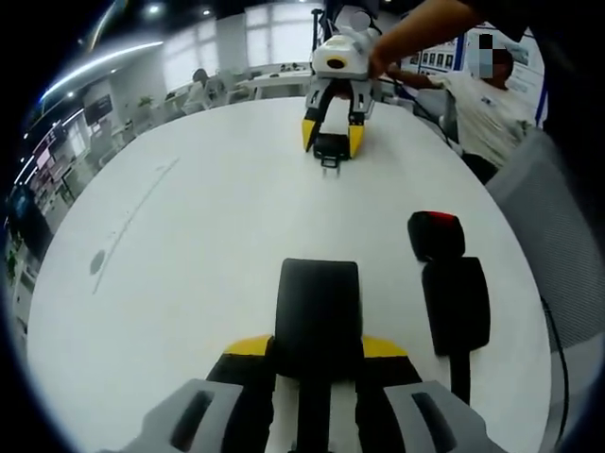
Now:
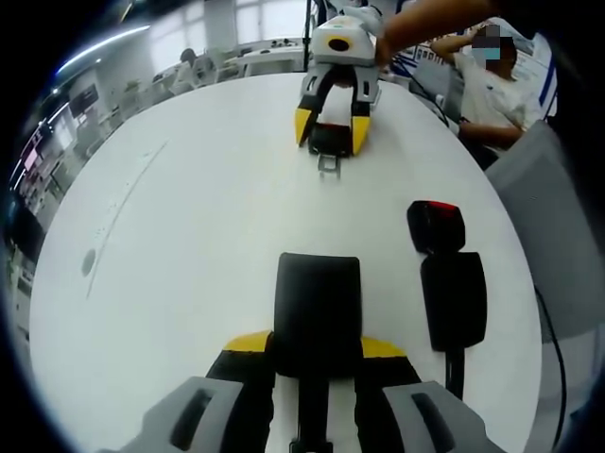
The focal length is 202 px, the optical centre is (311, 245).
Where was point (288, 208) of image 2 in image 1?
[293, 218]
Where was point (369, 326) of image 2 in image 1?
[370, 328]
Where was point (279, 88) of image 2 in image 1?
[287, 109]
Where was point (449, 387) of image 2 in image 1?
[454, 391]
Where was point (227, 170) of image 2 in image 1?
[236, 183]
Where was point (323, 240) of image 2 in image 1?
[326, 247]
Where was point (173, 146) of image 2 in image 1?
[185, 160]
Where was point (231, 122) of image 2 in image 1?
[241, 140]
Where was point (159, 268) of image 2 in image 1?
[166, 269]
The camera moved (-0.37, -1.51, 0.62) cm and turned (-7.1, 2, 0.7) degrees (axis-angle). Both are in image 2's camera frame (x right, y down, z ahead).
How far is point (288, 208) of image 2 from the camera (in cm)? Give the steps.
In image 1: (293, 218)
Lens distortion: small
With the camera's turn undone = (293, 218) rotated by (7.1, -2, -0.7) degrees = (285, 192)
Disparity in y = 192 − 208 = -16 px
Pixels from centre = 192 − 245 = -53 px
Depth = (focal length × move down − pixels from centre × move ahead) / disparity = (202 × (-1.51) − (-53) × 0.62) / (-16) = (-305.02 − (-32.86)) / (-16) = -272.16 / (-16) = 17.0 cm
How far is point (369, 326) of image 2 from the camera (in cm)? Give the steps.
In image 1: (370, 328)
Lens distortion: too large to triangulate
Estimated depth ≈ 12.9 cm
